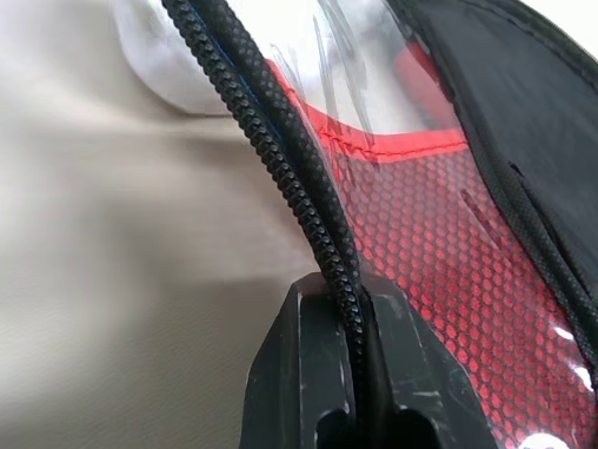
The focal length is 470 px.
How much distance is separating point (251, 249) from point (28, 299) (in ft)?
0.17

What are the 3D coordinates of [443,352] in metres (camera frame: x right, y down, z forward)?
(0.021, 0.019, 0.067)

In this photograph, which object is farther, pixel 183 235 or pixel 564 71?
pixel 564 71

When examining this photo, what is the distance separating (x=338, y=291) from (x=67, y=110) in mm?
98

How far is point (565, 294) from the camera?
12.2 cm

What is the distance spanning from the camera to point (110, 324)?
0.312 ft

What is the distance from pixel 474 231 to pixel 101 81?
0.376 ft

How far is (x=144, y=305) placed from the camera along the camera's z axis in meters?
0.10

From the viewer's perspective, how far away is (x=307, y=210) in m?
0.07

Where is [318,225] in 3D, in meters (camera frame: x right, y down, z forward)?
(0.003, 0.000, 0.071)

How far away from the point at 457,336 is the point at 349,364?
5.0 centimetres

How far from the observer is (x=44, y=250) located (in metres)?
0.10

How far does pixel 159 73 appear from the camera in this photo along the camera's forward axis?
13.2cm

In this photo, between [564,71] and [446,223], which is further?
[564,71]

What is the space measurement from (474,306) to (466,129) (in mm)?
69

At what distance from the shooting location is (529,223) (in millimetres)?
133

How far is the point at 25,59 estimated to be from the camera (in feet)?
0.43

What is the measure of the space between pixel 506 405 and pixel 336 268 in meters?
0.06

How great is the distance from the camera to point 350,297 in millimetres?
72

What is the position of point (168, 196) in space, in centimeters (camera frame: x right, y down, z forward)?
(-3.4, -0.7, 12.2)

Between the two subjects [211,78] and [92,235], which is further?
[92,235]

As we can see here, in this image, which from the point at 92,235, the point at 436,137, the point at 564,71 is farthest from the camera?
the point at 564,71

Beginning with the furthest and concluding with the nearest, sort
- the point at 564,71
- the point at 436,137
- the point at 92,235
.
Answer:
the point at 564,71 > the point at 436,137 > the point at 92,235
